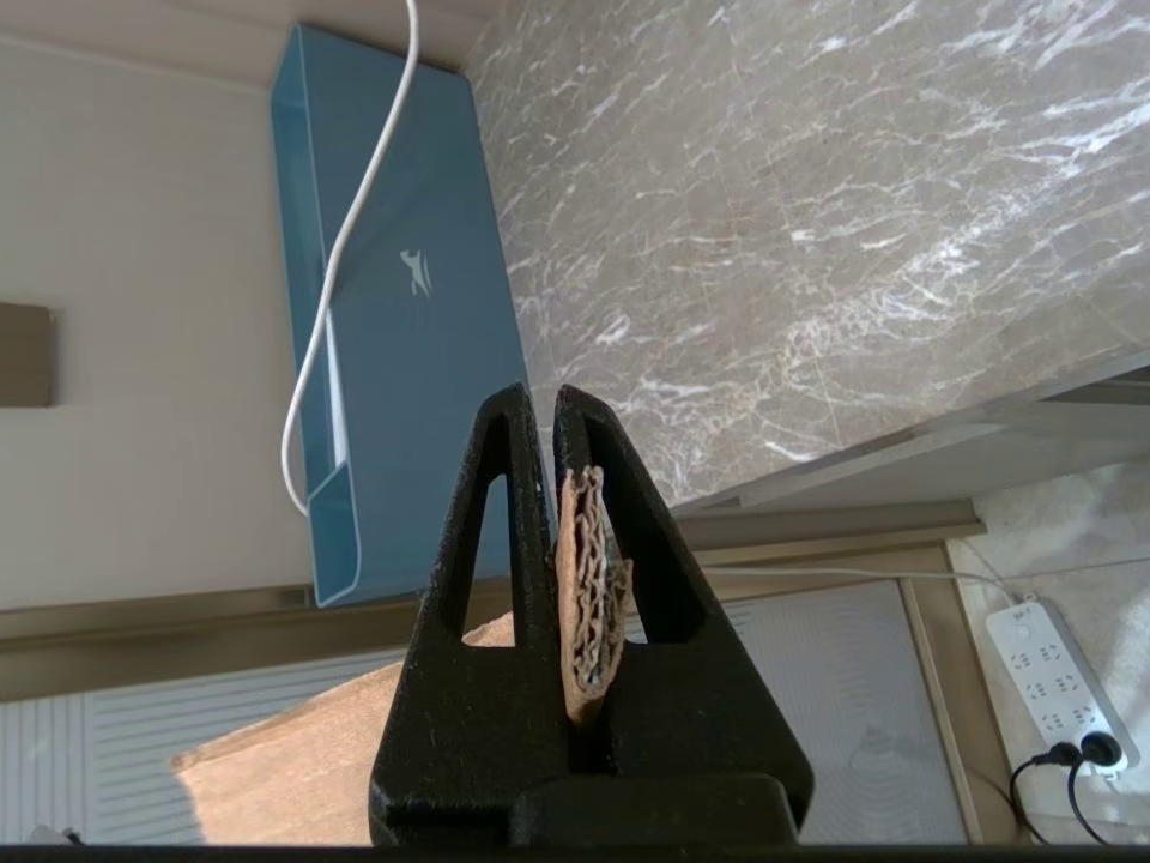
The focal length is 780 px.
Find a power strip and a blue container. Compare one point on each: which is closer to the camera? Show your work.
Power strip: pixel (1065, 699), depth ≈ 109.9 cm
Blue container: pixel (421, 355), depth ≈ 68.1 cm
Comparison: 68.1 < 109.9
Closer to the camera: blue container
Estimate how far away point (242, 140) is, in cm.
85.3
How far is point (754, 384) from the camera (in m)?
0.500
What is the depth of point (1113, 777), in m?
1.064
